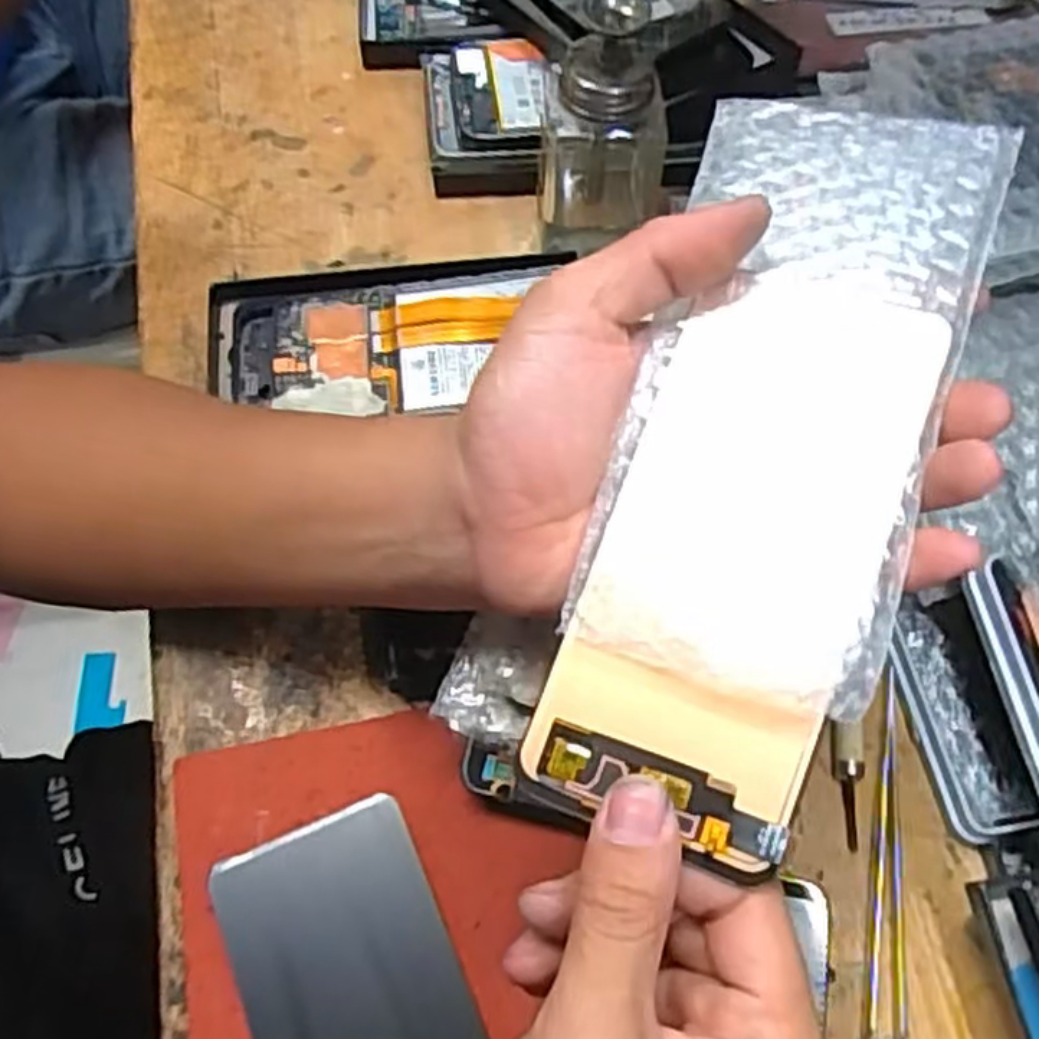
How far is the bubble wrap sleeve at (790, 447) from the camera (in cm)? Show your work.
Opposite edges: (865, 110), (712, 682)
Physical size ≈ 16.4 cm
Apparent size = √((865 - 712)² + (682 - 110)²) = 592 px
Focal length ≈ 990 px
Depth = focal length × physical size / apparent size = 990 × 16.4 / 592 = 27.4 cm
